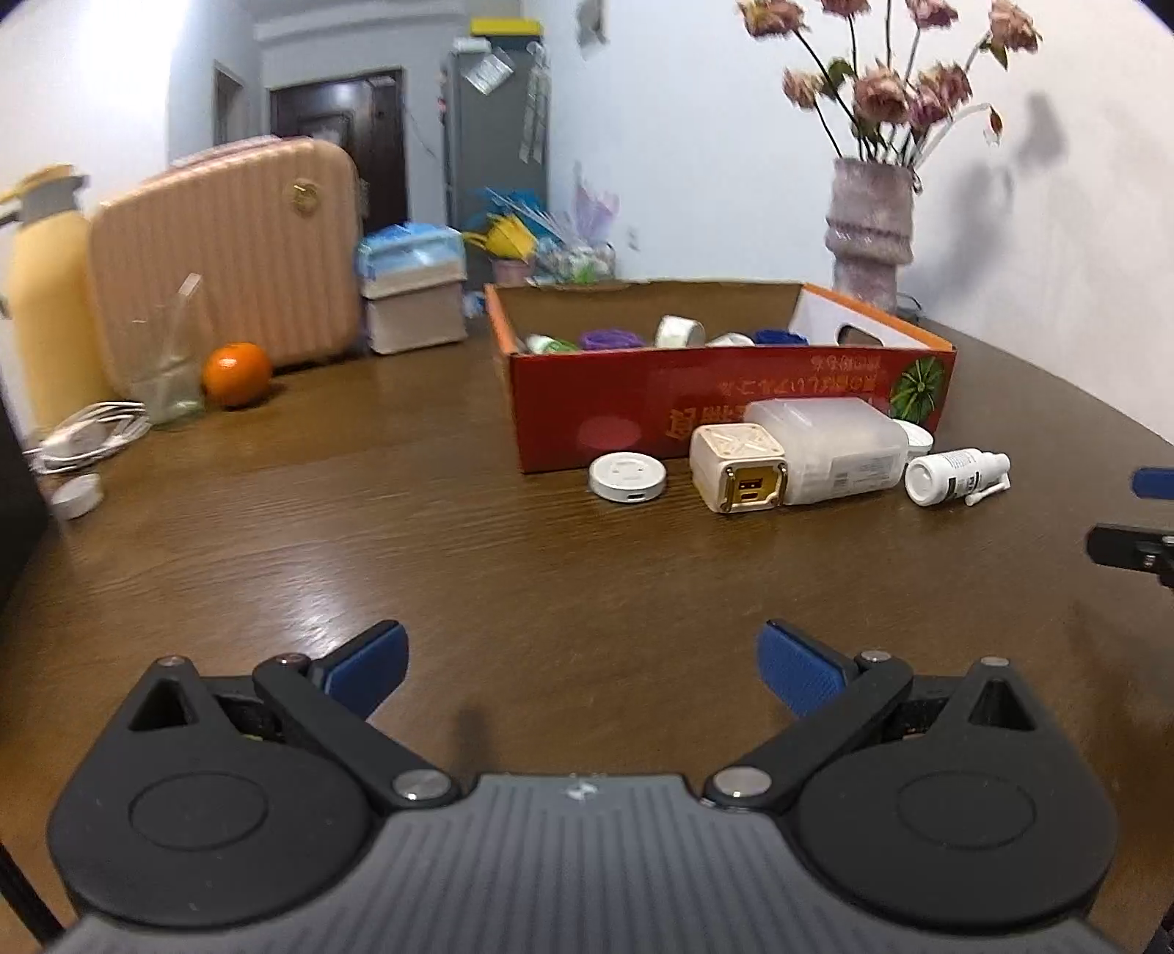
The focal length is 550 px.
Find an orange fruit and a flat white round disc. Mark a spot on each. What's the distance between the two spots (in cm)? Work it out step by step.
Orange fruit: pixel (236, 374), depth: about 40.4 cm
Flat white round disc: pixel (627, 475), depth: about 29.0 cm
Difference across the image: about 34.2 cm
Depth difference = 40.4 - 29.0 = 11.4 cm
Straight-line distance = sqrt(difference across the image^2 + depth difference^2) = sqrt(34.2^2 + 11.4^2) = 36.0 cm
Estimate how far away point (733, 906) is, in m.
0.04
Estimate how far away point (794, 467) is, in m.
0.26
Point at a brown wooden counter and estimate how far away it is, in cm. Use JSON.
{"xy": [440, 558], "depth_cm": 24.7}
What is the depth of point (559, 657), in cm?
19.7
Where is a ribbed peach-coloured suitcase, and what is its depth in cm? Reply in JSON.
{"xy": [227, 249], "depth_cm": 40.5}
